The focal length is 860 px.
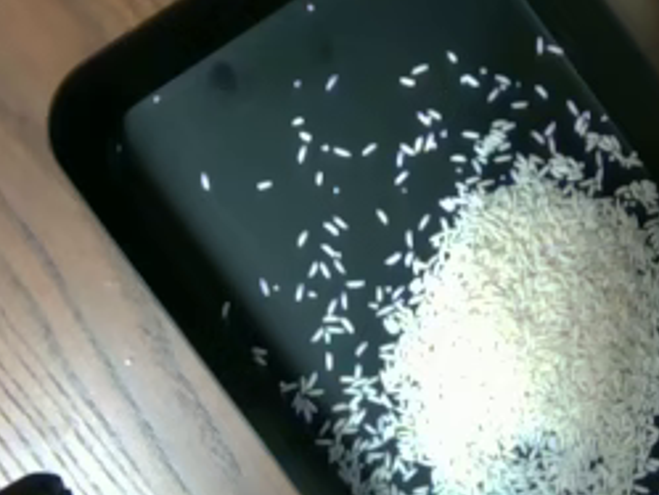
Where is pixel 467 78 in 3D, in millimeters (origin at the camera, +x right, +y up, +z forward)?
(54, 66, 329)

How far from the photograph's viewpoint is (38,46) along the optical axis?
1.081 feet

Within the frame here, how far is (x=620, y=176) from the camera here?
32.8 centimetres

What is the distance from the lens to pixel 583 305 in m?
0.327

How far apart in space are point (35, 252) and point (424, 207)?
0.471 feet

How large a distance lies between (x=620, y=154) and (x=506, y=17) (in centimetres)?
7.1

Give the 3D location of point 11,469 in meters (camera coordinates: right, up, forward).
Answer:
(-0.112, -0.079, 0.327)

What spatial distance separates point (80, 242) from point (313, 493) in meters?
0.126

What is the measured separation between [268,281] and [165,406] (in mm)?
59

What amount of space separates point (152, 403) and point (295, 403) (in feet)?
0.170

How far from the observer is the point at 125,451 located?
327 mm

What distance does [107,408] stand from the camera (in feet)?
1.073

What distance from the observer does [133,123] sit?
328 mm

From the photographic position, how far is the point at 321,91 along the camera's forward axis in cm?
32.9

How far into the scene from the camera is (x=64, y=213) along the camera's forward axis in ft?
1.078

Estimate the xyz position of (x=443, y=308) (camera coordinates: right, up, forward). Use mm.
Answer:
(44, -23, 327)

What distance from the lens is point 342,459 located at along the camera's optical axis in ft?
1.069

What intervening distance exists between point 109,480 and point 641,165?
233 millimetres
